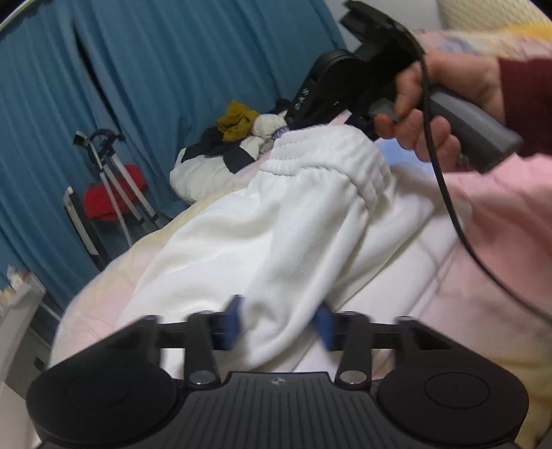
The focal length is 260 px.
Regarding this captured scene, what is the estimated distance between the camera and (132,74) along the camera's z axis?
1145mm

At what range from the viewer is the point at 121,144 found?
1271 mm

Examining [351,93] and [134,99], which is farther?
[134,99]

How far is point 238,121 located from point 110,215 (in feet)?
2.928

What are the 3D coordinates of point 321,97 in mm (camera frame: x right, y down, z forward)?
(38, -125, 199)

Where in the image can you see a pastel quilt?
(483, 249)

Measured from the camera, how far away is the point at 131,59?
110.0 centimetres

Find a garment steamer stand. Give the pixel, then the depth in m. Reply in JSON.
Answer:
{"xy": [114, 180], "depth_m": 1.184}

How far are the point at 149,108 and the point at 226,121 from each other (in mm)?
534

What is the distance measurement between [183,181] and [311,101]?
43.04 inches

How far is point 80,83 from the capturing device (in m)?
1.009

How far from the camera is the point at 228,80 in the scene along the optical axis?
1430 millimetres

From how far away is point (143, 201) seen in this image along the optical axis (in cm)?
122.1

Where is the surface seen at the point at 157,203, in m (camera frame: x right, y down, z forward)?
(-0.744, -0.231, 1.473)

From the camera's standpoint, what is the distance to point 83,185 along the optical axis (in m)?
1.210

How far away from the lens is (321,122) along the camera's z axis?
0.223 metres

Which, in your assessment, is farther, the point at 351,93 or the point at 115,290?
the point at 115,290

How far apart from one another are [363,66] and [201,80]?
61.73 inches

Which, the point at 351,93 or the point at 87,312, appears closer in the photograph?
the point at 351,93
